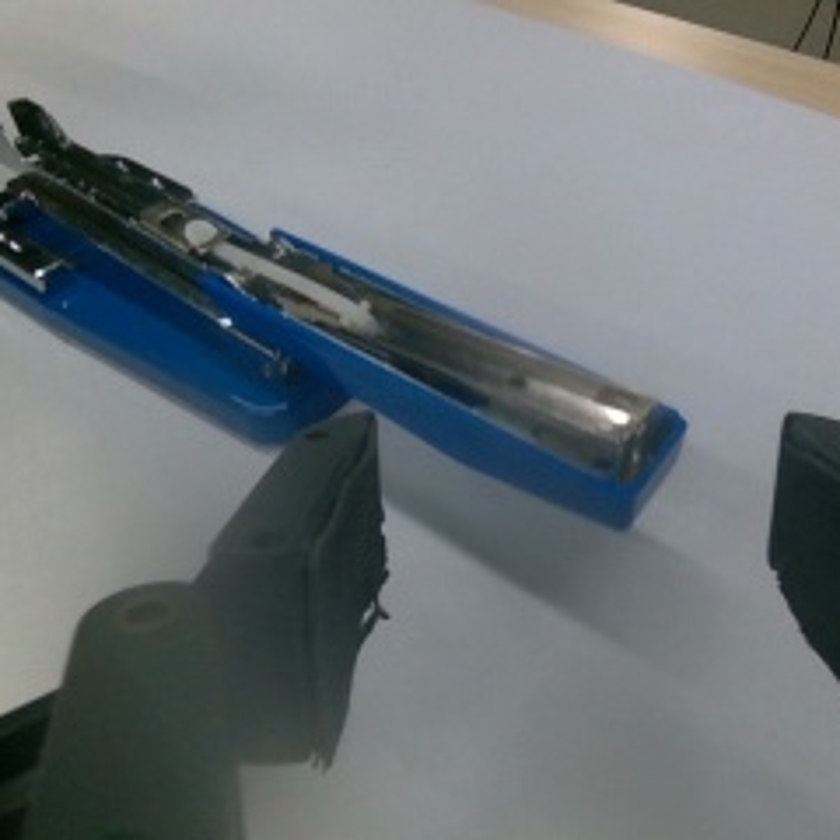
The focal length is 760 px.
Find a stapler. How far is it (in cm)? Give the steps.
Pixel: (250, 323)
Edges: (255, 438), (340, 261)
Apparent size = √((340 - 255)² + (438 - 261)²) = 196 px
Actual size ≈ 4.6 cm
Distance from the camera = focal length · actual size / apparent size = 760 · 4.6 / 196 = 17.8 cm
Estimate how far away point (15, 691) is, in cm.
14.3
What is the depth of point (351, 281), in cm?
17.5
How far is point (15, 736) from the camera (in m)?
0.063
